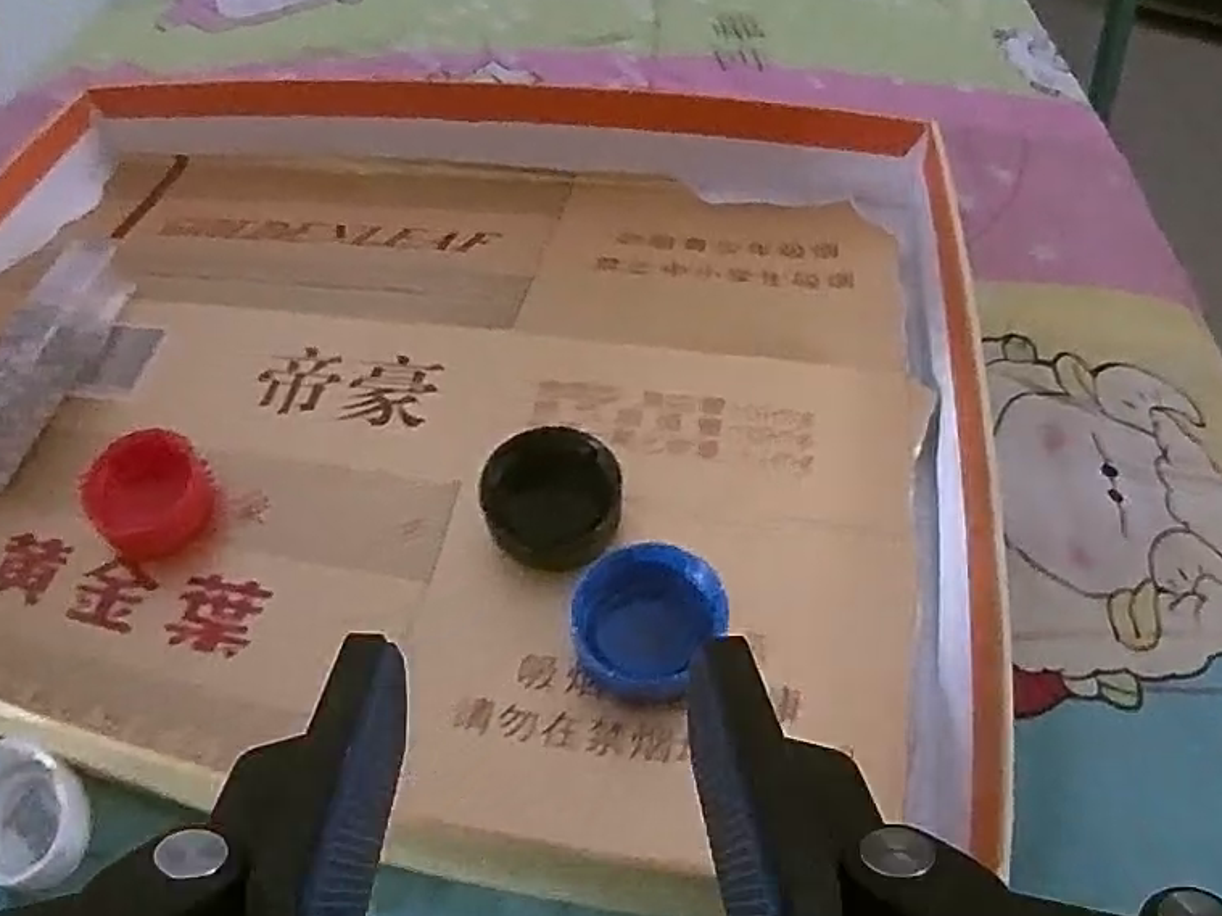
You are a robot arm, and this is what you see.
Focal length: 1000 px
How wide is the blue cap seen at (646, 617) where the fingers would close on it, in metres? Approx. 0.031 m.
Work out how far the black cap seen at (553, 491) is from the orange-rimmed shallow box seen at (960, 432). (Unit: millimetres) Approx. 91 mm.
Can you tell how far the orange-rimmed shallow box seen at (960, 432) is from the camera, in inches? Approx. 8.2 in.
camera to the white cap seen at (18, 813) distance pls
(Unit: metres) Approx. 0.166 m.
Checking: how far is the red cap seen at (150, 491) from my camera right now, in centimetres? Approx. 22.2 cm.
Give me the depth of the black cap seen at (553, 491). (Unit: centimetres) Approx. 21.0 cm.
